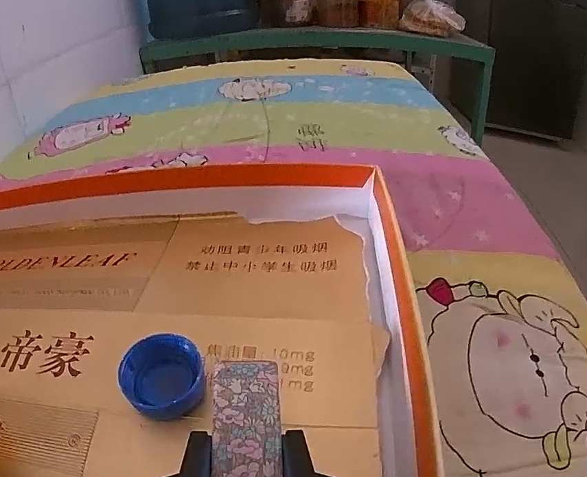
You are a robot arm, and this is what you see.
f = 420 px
closest to lens, the point at [288, 314] or the blue cap at [161, 375]	The blue cap at [161, 375].
farther of the point at [63, 77] and the shallow orange-rimmed tray at [398, 295]	The point at [63, 77].
the point at [552, 124] distance to camera	1.796 m.
the point at [531, 98] observed depth	1.736 m.
nearest pick (the point at [199, 128], the point at [567, 320])	The point at [567, 320].
depth at the point at [133, 402]	0.125 m.
